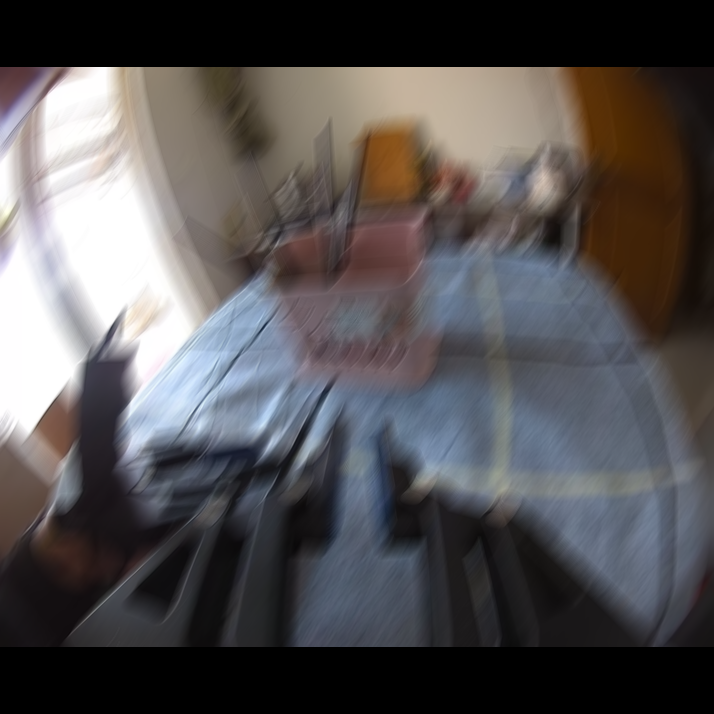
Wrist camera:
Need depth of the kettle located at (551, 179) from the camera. The photo places the kettle located at (551, 179) at a depth of 26.8 in.
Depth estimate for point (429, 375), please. The range from the camera to point (429, 375) is 10.4 in.
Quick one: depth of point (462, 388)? In camera coordinates, point (462, 388) has a depth of 9.2 in.
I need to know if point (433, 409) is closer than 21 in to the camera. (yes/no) Yes.
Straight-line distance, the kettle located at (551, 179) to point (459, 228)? In the real scene, the kettle located at (551, 179) and point (459, 228) are separated by 26.2 in, point to point.
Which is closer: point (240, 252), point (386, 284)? Comparing how far point (240, 252) and point (386, 284) are from the camera, the nearer is point (386, 284).
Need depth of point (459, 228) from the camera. The camera is separated from point (459, 228) by 51.7 in.
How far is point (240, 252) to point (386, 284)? Between point (240, 252) and point (386, 284), the distance is 59.8 in.
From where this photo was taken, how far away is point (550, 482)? Point (550, 482) is at a depth of 5.8 in.
